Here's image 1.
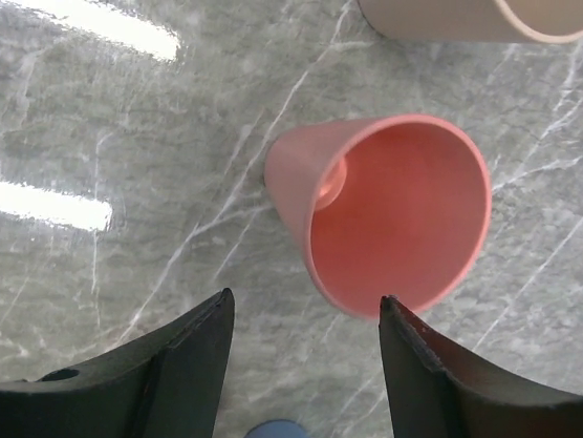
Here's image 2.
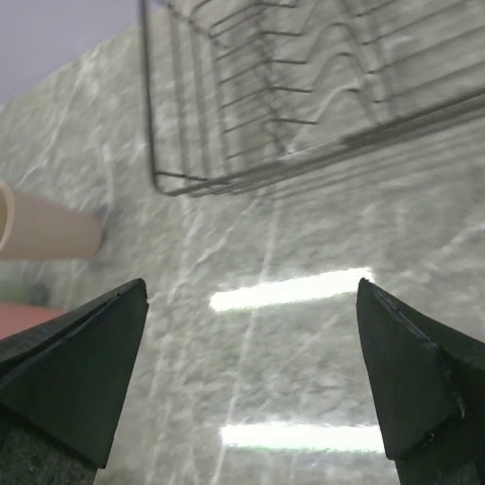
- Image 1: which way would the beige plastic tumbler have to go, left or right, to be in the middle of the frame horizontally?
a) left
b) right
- a
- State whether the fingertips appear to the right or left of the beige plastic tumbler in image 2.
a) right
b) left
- a
